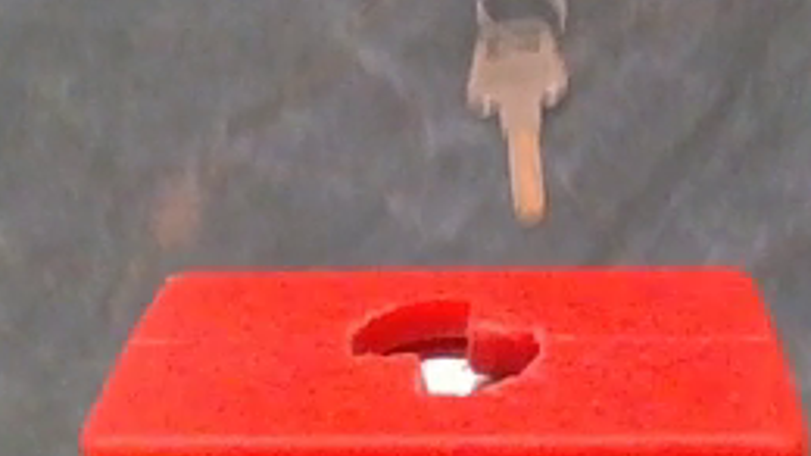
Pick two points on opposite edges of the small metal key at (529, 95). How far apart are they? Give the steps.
Actual span: about 2.2 cm
Edges: (469, 95), (563, 95)
Span in pixels = 563 - 469 = 94 px
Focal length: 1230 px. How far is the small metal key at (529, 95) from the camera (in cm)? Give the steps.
Distance = focal length * actual span / span in pixels = 1230 * 2.2 / 94 = 28.8 cm
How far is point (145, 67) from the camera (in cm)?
30.6
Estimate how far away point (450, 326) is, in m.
0.076
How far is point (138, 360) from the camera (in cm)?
7.1
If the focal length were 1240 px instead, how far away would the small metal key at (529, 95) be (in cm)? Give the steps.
Distance = focal length * actual span / span in pixels = 1240 * 2.2 / 94 = 29.0 cm
